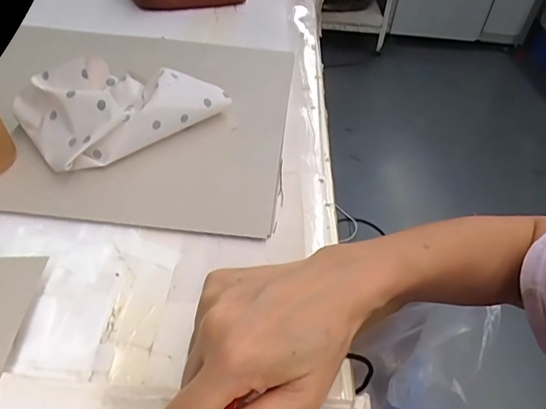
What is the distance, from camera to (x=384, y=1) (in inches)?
92.22

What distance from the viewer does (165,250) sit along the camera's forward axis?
14.14 inches

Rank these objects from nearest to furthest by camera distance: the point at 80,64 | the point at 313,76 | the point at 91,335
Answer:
the point at 91,335
the point at 80,64
the point at 313,76

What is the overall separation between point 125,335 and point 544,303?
0.286 metres

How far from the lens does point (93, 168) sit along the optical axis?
0.412 metres

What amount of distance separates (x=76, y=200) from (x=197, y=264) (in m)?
0.133

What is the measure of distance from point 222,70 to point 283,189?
0.235m

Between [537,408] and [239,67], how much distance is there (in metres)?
0.719

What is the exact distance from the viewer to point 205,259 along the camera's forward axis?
354 mm

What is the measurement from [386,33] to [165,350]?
2.440m

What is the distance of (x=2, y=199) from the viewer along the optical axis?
388mm

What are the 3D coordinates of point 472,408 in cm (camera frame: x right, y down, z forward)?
(33.9, 34.6, 74.5)

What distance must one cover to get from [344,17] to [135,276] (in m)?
2.315

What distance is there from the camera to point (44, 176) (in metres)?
0.408

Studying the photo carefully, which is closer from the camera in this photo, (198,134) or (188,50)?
(198,134)

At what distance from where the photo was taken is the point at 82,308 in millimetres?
318

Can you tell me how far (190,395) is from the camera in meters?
0.204

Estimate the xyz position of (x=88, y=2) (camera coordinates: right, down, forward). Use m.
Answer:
(-0.335, -0.367, 0.799)

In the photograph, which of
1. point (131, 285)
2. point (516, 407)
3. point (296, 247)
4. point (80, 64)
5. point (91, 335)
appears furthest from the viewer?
point (516, 407)

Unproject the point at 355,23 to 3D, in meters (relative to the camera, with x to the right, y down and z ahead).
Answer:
(0.436, -0.958, 2.318)

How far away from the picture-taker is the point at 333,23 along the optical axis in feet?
7.720

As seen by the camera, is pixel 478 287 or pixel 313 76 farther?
pixel 313 76

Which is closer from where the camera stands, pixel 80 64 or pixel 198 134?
pixel 80 64
